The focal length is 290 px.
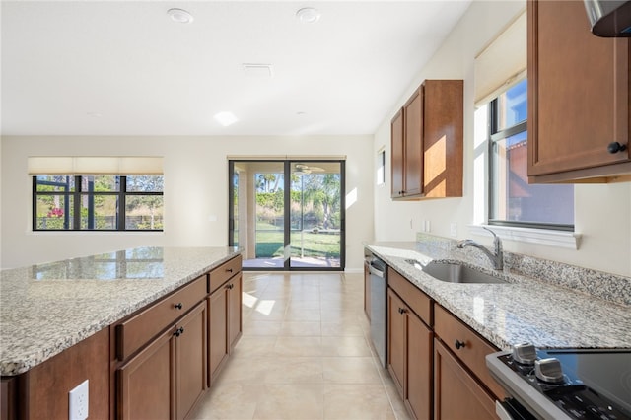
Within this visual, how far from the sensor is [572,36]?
3.13 ft

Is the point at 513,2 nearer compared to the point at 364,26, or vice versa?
the point at 513,2

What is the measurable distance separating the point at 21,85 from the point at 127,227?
10.1 ft

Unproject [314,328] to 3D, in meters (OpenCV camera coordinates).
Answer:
(-0.02, 1.26, 3.11)

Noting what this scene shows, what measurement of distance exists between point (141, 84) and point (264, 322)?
10.5ft

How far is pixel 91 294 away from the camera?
118 cm

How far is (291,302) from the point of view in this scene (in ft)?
13.2

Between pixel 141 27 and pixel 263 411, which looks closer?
pixel 263 411

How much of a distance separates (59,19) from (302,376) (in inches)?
135

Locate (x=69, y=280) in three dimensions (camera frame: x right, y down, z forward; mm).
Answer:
(-1172, 336, 1396)

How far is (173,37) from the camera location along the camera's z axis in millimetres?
2578

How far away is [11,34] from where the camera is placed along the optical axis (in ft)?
8.33

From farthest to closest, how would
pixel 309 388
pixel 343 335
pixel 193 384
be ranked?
pixel 343 335, pixel 309 388, pixel 193 384

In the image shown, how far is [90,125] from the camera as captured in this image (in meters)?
5.24

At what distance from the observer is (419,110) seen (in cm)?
239

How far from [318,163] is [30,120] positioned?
504 cm

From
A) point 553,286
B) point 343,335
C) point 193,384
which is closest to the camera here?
point 553,286

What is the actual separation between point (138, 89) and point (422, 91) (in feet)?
11.2

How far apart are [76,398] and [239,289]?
1812mm

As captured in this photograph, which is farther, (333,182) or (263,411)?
(333,182)

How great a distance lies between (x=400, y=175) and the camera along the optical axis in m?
2.95

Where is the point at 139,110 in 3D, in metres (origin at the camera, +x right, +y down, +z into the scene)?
(-2.70, -1.52, 4.49)

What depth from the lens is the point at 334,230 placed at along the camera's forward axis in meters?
6.00
